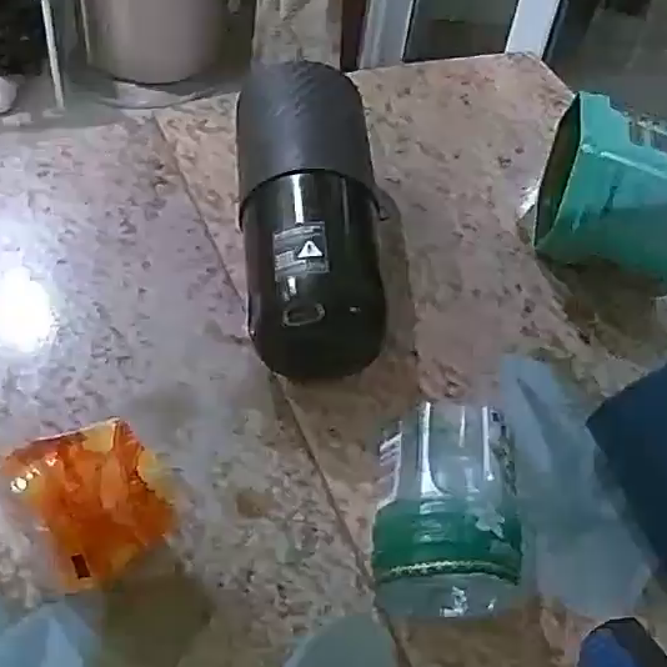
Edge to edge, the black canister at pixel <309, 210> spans 3 inches.
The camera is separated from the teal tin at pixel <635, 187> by 15 inches.
